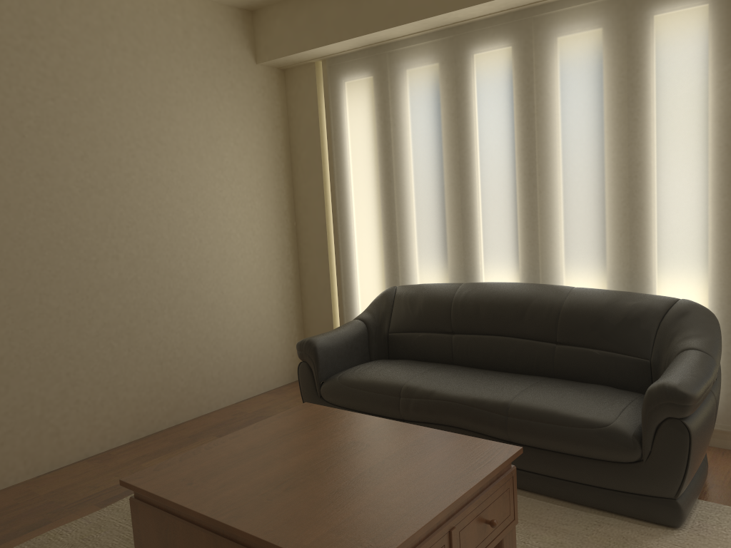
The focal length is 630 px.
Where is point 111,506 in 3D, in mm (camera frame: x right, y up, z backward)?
(-1314, -1203, -3277)

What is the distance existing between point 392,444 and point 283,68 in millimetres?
3566

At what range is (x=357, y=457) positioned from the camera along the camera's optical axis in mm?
2520

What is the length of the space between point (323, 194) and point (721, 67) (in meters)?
2.89

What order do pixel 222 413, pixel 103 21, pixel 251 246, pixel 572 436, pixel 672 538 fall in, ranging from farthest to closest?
pixel 251 246 → pixel 222 413 → pixel 103 21 → pixel 572 436 → pixel 672 538

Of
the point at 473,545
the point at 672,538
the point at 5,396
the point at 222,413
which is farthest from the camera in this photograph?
the point at 222,413

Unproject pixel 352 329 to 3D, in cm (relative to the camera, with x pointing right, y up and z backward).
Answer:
(-9, -37, -424)

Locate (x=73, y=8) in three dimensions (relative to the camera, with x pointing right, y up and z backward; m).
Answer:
(-1.77, 1.61, -3.83)

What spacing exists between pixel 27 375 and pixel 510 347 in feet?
9.24

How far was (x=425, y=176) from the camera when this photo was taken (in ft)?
14.7

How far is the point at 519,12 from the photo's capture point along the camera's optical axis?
3895 mm

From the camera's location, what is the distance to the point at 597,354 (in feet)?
11.2

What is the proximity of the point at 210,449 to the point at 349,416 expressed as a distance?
2.17 ft

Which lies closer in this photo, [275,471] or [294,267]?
[275,471]

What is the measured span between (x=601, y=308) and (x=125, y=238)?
296 cm

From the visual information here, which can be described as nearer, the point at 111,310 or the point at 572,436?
the point at 572,436

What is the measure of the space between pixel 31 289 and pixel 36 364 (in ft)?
1.45

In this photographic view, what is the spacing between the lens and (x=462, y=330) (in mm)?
3947

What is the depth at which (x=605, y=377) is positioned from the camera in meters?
3.40

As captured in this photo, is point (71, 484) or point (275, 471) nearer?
point (275, 471)

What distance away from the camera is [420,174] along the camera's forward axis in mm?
4490

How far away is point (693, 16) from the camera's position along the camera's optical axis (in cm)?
332

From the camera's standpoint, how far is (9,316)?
3586 millimetres
